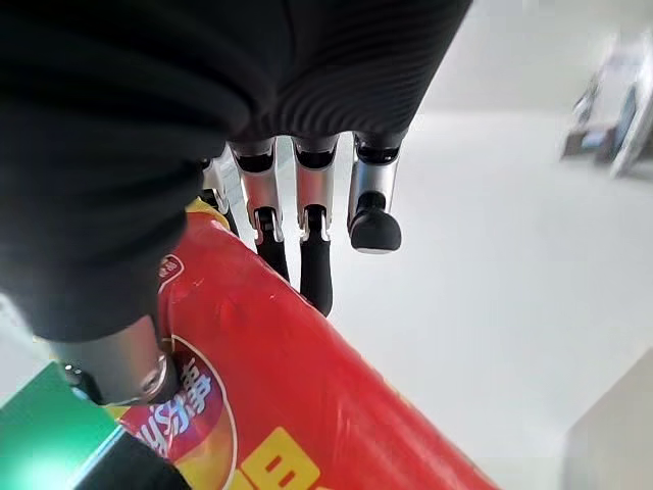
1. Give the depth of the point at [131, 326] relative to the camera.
Approximately 6.9 cm
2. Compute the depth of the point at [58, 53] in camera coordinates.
Approximately 3.8 cm
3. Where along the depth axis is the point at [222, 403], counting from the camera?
Approximately 8.9 cm
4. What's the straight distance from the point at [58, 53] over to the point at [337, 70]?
Approximately 4.7 cm
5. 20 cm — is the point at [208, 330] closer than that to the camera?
Yes
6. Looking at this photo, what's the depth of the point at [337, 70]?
Approximately 6.6 cm
